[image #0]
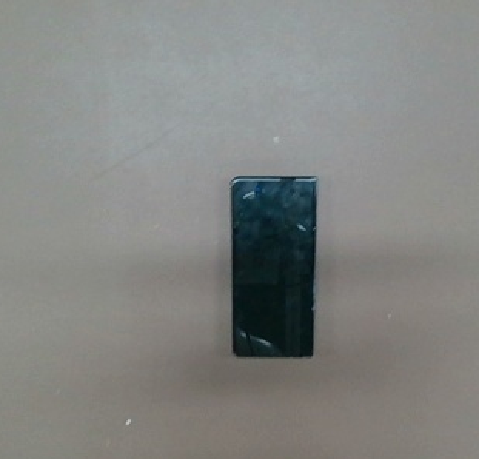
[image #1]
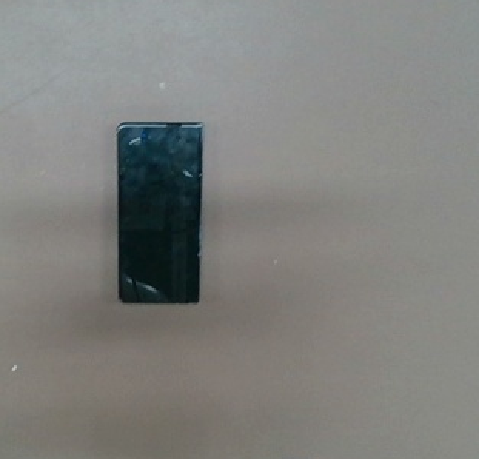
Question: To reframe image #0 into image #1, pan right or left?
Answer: right

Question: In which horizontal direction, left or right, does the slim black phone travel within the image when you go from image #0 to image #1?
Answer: left

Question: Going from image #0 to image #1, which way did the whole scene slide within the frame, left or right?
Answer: left

